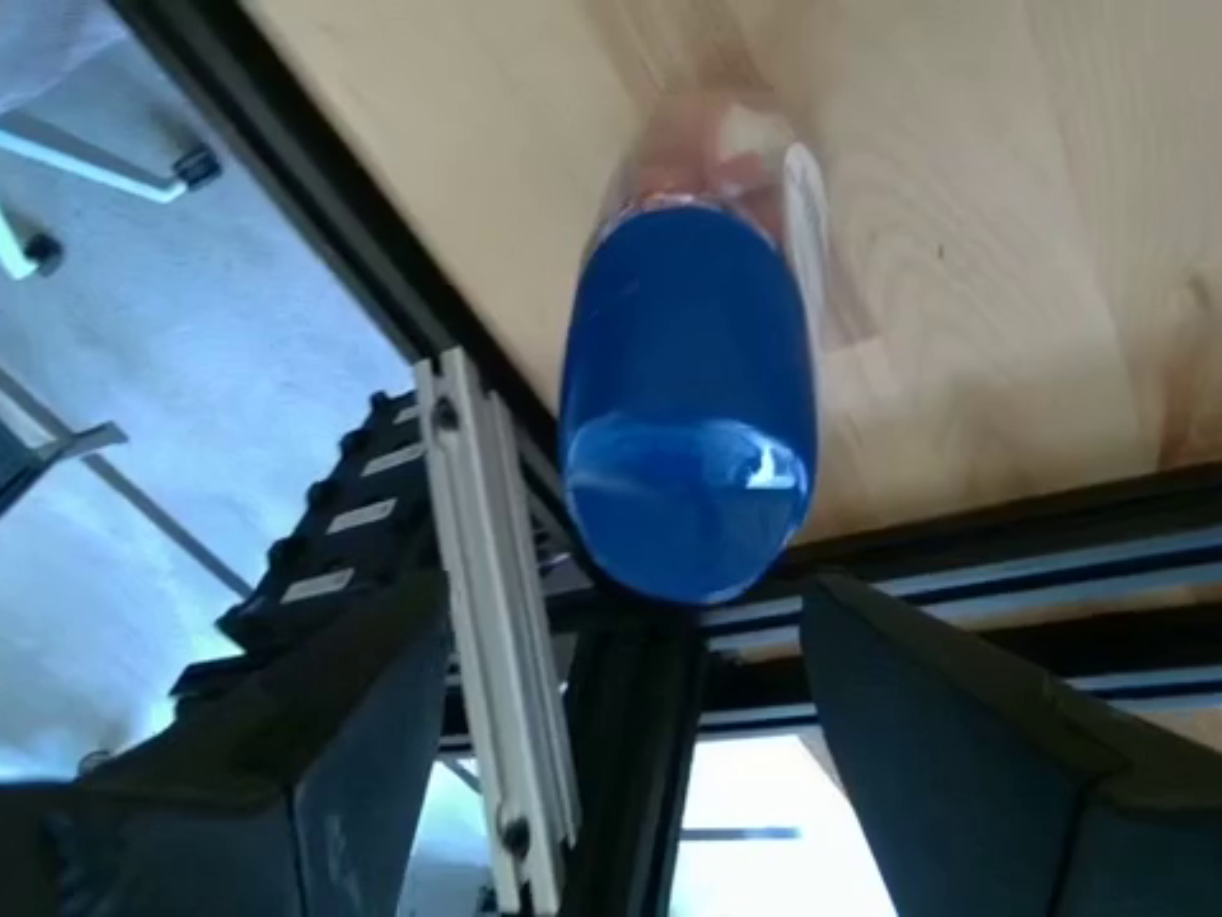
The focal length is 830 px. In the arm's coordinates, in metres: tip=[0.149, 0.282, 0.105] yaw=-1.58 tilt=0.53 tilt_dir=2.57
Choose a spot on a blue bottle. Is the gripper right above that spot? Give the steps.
Blue bottle: pixel (688, 383)
Where the gripper would land: (662, 521)
Offset right in the picture ≈ 0.001 m
Offset up in the picture ≈ 0.019 m
Picture right, in the arm's axes = (cos(yaw), sin(yaw)) = (cos(-1.58), sin(-1.58)) = (-0.009, -1.000)
Picture up, in the arm's axes = (-sin(yaw), cos(yaw)) = (1.000, -0.009)
Move = offset right × picture right + offset up × picture up = 0.001 × (-0.009, -1.000) + 0.019 × (1.000, -0.009) = (0.019, -0.001) m
New position = tip + move = (0.149, 0.282) + (0.019, -0.001) = (0.168, 0.281) m
Distance to move = √(0.019² + (-0.001)²) = 0.019 m
Lined up (within 0.02 m)? 0.019 < 0.02, so yes
